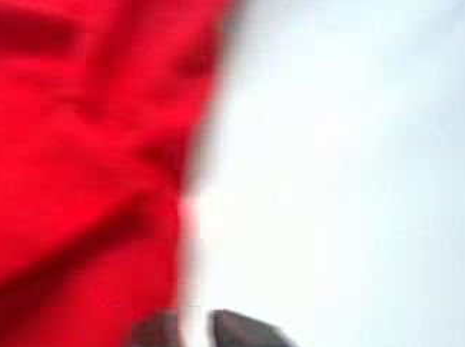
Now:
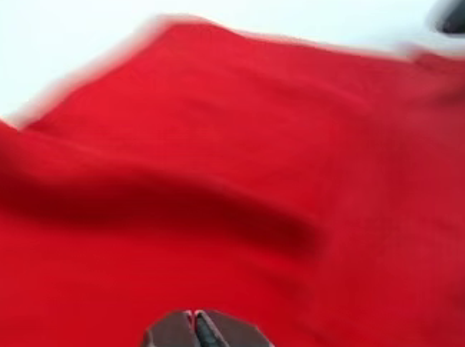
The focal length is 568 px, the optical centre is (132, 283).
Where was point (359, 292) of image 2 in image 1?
[107, 74]
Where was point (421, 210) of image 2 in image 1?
out of view
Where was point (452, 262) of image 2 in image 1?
[190, 34]
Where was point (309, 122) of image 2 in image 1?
out of view
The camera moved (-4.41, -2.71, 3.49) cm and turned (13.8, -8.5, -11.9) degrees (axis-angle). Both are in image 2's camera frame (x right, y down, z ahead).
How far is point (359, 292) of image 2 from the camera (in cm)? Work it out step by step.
Same point in image 1: (107, 74)
Lens distortion: small
Corrected for the turn = (107, 74) rotated by (-13.8, 8.5, 11.9) degrees = (218, 225)
Shift in x = 218 - 359 = -141 px
Pixels from centre = 218 - 132 = 86 px
Depth = (focal length · move right - pixels from centre · move ahead) / shift = (568 · (-4.41) - 86 · 3.49) / (-141) = (-2504.88 - 300.14) / (-141) = -2805.02 / (-141) = 19.9 cm
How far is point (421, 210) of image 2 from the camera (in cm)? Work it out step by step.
Same point in image 1: out of view, so can't triangulate
Depth by eye ≈ 23.1 cm
